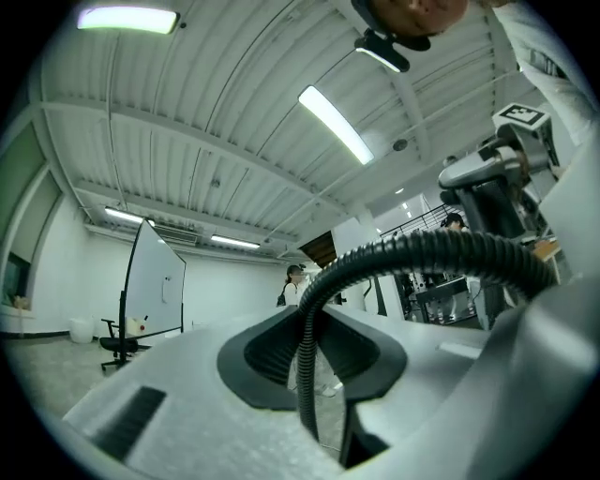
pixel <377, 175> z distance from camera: 2355 mm
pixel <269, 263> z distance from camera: 4917 mm
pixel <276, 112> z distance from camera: 1263 mm
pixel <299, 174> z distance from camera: 2160 mm
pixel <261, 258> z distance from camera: 4463 mm
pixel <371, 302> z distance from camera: 2634 mm
